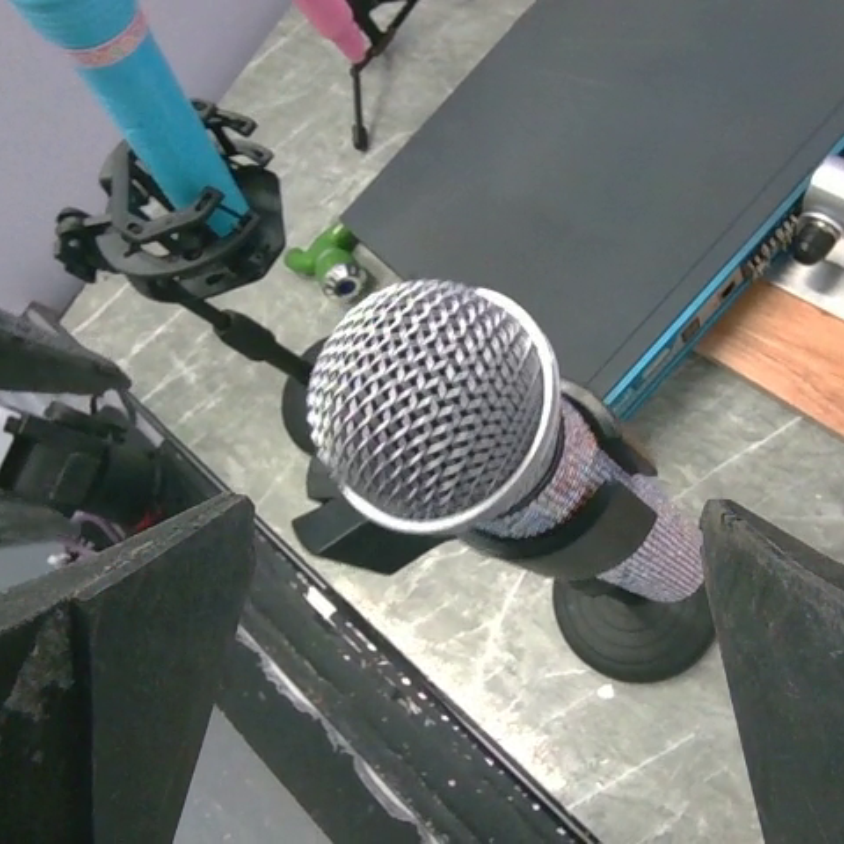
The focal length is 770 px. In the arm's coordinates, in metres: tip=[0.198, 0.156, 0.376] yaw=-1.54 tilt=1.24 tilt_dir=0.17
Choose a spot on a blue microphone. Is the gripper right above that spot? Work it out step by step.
Blue microphone: pixel (145, 87)
Spot straight below the gripper: (473, 514)
Error right in the picture ≈ -0.170 m
Error up in the picture ≈ 0.201 m
Picture right, in the arm's axes = (cos(yaw), sin(yaw)) = (cos(-1.54), sin(-1.54)) = (0.031, -1.000)
Picture up, in the arm's axes = (-sin(yaw), cos(yaw)) = (1.000, 0.031)
Move = error right * picture right + error up * picture up = -0.170 * (0.031, -1.000) + 0.201 * (1.000, 0.031) = (0.196, 0.176) m
Target = tip + move = (0.198, 0.156) + (0.196, 0.176) = (0.394, 0.332) m
Distance to move = sqrt(0.196^2 + 0.176^2) = 0.263 m
Lined up (within 0.02 m)? 0.263 >= 0.02, so no
